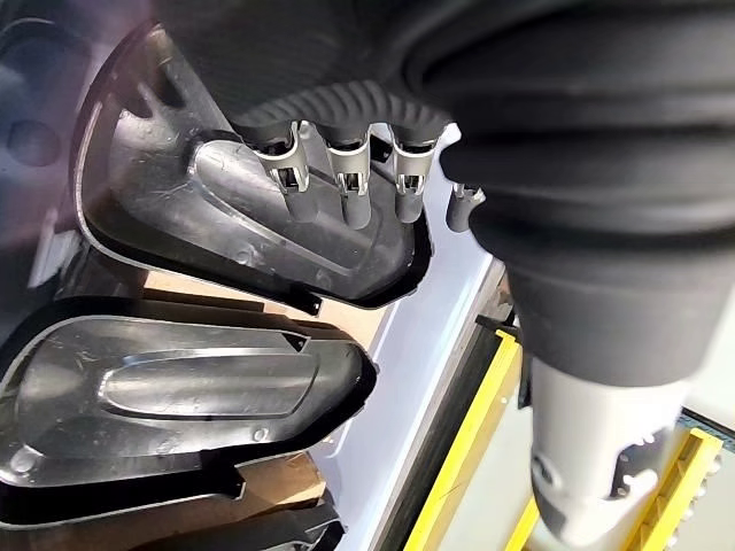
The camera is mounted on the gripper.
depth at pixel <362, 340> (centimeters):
40.8
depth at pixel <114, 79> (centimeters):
15.8
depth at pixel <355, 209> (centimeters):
17.3
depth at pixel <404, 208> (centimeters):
17.6
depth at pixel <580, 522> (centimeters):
7.1
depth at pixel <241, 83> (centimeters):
7.8
